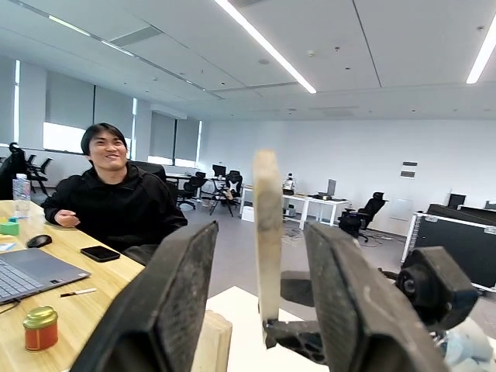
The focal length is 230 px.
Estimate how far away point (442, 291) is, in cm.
17.2
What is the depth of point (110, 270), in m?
0.772
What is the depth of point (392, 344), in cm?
4.9
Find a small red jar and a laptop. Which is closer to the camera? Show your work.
Small red jar: at (40, 321), depth ≈ 43.6 cm
Laptop: at (29, 271), depth ≈ 68.4 cm
Compare the depths: 43.6 < 68.4
Closer: small red jar
